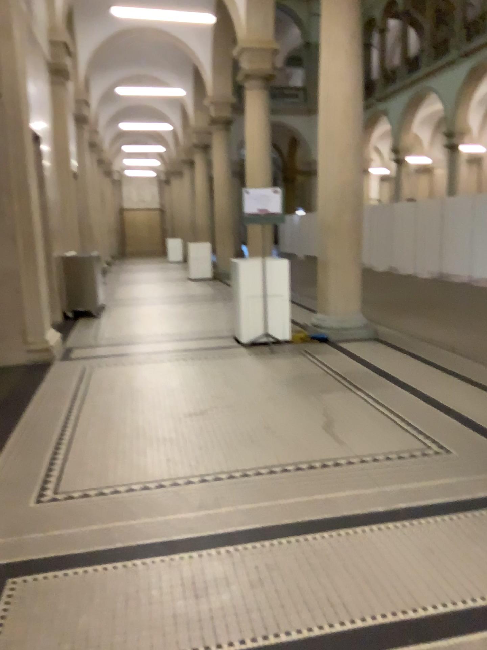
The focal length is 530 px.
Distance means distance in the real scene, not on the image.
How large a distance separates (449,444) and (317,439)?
82 cm

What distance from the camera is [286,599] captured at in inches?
79.1

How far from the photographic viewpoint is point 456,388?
14.3 feet

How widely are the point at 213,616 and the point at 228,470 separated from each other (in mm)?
1165

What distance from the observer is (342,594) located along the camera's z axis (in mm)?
2021

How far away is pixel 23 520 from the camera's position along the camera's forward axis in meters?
2.62

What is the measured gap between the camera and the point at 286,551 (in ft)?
7.57

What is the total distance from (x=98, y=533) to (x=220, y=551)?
60cm

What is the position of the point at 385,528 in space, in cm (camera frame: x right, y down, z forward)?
(65, 94, 245)

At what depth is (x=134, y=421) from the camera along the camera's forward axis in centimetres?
388

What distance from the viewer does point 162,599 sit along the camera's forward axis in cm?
204

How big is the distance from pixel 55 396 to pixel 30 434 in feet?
2.63

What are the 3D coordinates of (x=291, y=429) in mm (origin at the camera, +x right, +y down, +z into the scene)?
(323, 725, 3645)

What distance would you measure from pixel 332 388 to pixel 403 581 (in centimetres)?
245

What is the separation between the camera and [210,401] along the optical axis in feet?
14.0

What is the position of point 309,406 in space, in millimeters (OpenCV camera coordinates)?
(498, 637, 4082)

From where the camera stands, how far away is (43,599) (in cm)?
206
